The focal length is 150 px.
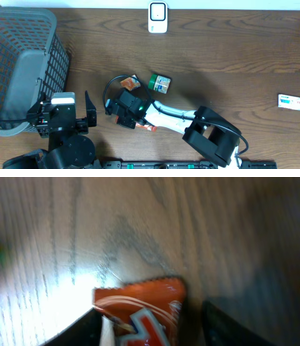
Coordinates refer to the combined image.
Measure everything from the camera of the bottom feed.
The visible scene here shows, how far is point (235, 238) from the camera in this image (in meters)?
0.10

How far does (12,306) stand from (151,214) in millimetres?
126

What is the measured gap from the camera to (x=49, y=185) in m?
0.12

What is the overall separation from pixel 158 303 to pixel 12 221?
13.0 cm

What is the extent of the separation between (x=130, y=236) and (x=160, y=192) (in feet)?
0.12

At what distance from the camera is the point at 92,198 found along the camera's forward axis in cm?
11.2

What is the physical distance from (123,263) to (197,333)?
0.07 m

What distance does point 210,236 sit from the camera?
0.10 m

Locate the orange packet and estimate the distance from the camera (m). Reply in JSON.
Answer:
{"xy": [141, 313], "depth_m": 0.084}

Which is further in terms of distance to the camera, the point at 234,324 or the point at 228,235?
the point at 228,235

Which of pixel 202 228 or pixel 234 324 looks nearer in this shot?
pixel 234 324

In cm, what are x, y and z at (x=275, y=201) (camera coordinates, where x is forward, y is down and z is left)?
(9.8, -3.8, -8.2)

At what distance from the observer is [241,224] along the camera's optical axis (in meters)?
0.10

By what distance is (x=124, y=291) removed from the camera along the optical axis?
0.297 feet

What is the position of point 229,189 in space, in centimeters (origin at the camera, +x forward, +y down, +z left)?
(10.1, -4.8, -5.5)

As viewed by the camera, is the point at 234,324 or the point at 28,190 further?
the point at 28,190

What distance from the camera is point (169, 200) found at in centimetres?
10.6

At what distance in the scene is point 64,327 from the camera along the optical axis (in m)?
0.11
